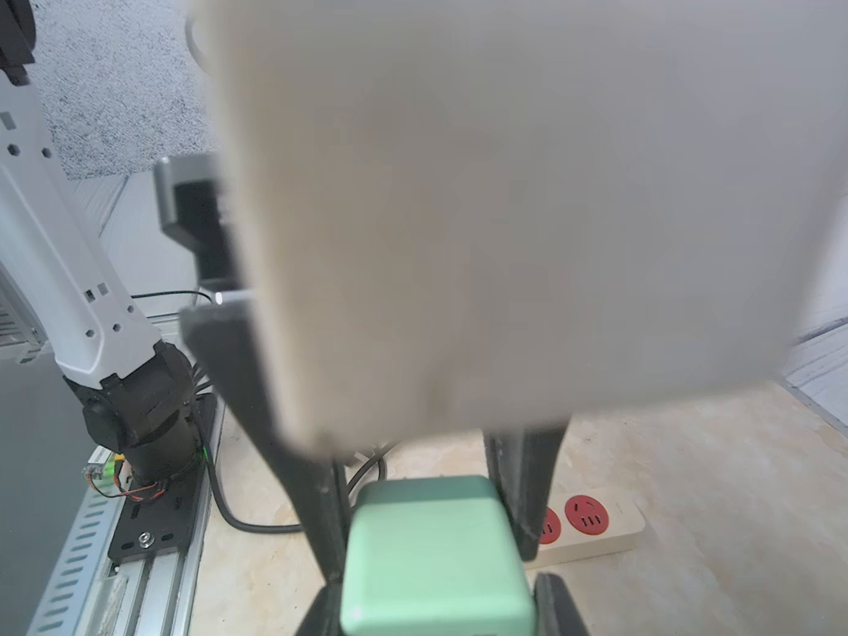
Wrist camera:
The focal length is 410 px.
Question: Determine, in the wrist camera frame, whether the TCP must shift up or down to point straight at the mint-green plug block at [433, 581].
Answer: up

